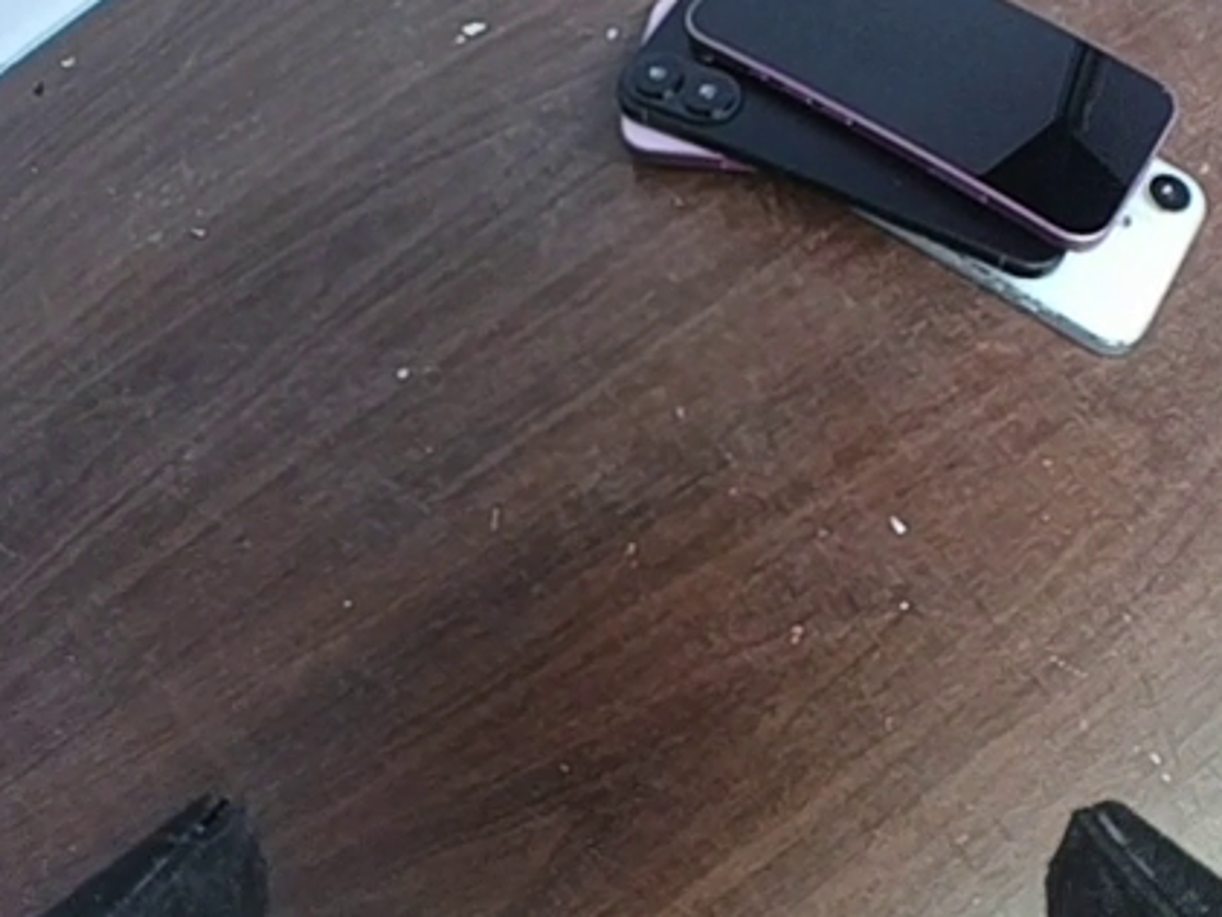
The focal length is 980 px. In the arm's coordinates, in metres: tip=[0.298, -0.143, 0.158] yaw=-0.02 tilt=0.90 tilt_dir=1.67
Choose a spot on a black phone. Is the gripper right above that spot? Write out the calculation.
Black phone: at (671, 91)
Where the gripper would land: (746, 844)
Error right in the image ≈ -0.014 m
Error up in the image ≈ 0.213 m
Image right, in the arm's axes = (cos(yaw), sin(yaw)) = (cos(-0.02), sin(-0.02)) = (1.000, -0.020)
Image up, in the arm's axes = (-sin(yaw), cos(yaw)) = (0.020, 1.000)
Move = error right * image right + error up * image up = -0.014 * (1.000, -0.020) + 0.213 * (0.020, 1.000) = (-0.010, 0.213) m
Goal = tip + move = (0.298, -0.143) + (-0.010, 0.213) = (0.288, 0.070) m
Distance to move = sqrt((-0.010)^2 + 0.213^2) = 0.213 m
Lined up (within 0.02 m)? 0.213 >= 0.02, so no
